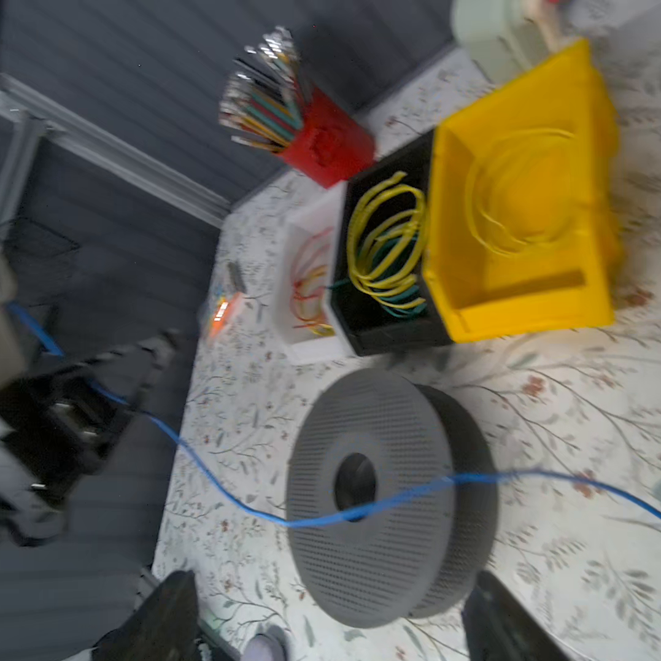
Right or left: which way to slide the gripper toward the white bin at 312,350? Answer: That's left.
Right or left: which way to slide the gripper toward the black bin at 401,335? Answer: That's right.
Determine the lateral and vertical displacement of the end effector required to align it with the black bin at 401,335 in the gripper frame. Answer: To center the black bin at 401,335 on the tool axis, the gripper moves 0.071 m to the right and 0.072 m down.
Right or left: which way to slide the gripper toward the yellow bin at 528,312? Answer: That's right.
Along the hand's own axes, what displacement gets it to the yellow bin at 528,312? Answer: You'd move 0.150 m to the right, 0.021 m down and 0.226 m forward.
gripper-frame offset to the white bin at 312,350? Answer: The fingertips will meet the white bin at 312,350 after a gripper-frame move of 0.019 m to the left, 0.130 m down and 0.392 m forward.
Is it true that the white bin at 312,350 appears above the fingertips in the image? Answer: Yes.
